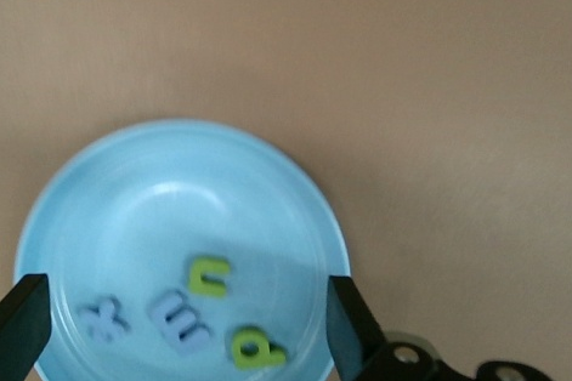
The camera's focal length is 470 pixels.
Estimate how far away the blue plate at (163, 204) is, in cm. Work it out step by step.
Real size ≈ 19.6 cm
Opposite edges: (16, 265), (347, 265)
Apparent size = 347 - 16 = 331 px
Distance = focal length * real size / apparent size = 470 * 19.6 / 331 = 27.8 cm
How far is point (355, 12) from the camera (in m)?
0.301
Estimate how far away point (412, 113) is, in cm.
30.1
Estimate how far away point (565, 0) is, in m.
0.299
